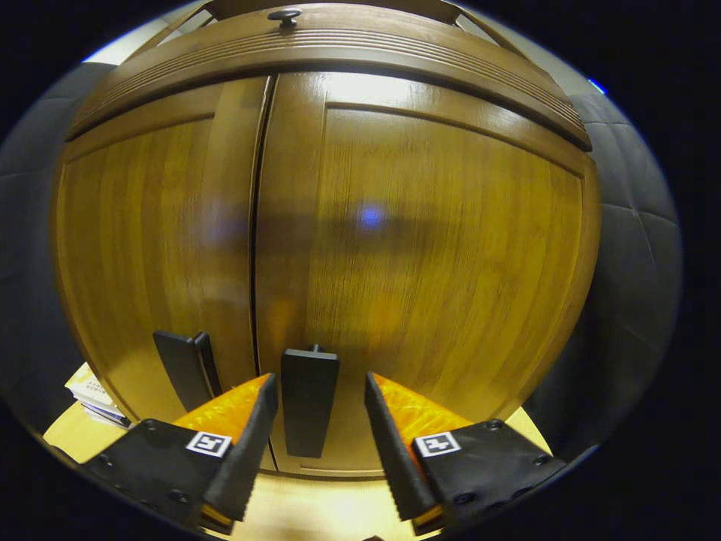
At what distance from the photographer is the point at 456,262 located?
0.142 metres

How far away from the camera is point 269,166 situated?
11.7 centimetres

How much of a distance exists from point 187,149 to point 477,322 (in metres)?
0.240

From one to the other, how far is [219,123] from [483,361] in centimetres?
27.6

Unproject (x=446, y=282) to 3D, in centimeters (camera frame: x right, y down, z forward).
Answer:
(5.5, 0.8, 14.5)

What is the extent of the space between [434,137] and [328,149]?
2.51 inches

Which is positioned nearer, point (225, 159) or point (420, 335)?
point (225, 159)

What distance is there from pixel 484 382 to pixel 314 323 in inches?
6.69

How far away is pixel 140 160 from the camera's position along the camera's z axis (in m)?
0.102

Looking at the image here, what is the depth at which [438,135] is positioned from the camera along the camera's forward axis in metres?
0.118

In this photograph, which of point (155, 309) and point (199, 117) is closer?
point (199, 117)

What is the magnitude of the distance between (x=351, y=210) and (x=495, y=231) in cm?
9.4

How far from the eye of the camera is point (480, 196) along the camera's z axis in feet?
0.429

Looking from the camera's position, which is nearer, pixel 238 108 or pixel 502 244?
pixel 238 108

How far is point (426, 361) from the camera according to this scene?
0.537 ft

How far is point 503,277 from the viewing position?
14.8 centimetres

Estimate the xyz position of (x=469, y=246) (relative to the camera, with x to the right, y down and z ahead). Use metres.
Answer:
(0.069, -0.017, 0.139)

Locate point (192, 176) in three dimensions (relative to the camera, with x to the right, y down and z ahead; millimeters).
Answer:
(-102, -69, 113)

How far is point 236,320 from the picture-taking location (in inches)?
5.63

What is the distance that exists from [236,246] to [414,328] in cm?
12.8

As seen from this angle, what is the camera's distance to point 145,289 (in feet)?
0.431
